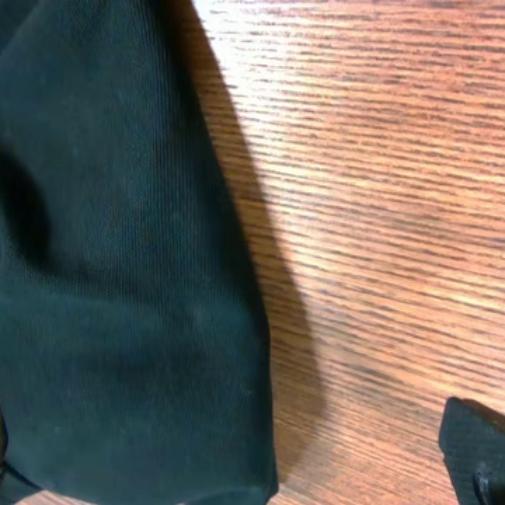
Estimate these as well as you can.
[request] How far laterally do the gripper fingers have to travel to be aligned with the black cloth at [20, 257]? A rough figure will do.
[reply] Left 7 cm
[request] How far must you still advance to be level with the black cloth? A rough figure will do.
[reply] Around 6 cm
